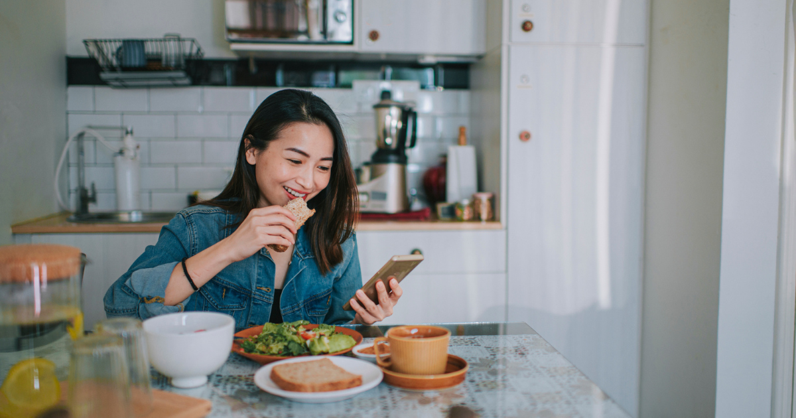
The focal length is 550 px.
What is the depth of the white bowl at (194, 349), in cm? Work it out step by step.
Edges: (143, 327), (234, 327)
Real size ≈ 12.5 cm
Apparent size = 234 - 143 = 91 px
Distance from the camera = focal length · real size / apparent size = 550 · 12.5 / 91 = 75.5 cm
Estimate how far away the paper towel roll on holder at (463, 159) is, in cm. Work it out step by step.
Edges: (461, 126), (461, 200)
Real size ≈ 34.9 cm
Apparent size = 200 - 126 = 74 px
Distance from the camera = focal length · real size / apparent size = 550 · 34.9 / 74 = 259.4 cm
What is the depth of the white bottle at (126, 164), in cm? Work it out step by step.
Edges: (125, 130), (129, 211)
Real size ≈ 38.1 cm
Apparent size = √((129 - 125)² + (211 - 130)²) = 81 px
Distance from the camera = focal length · real size / apparent size = 550 · 38.1 / 81 = 258.7 cm
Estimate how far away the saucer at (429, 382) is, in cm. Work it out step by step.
Edges: (383, 379), (468, 364)
Real size ≈ 12.2 cm
Apparent size = √((468 - 383)² + (379 - 364)²) = 86 px
Distance from the camera = focal length · real size / apparent size = 550 · 12.2 / 86 = 78.0 cm
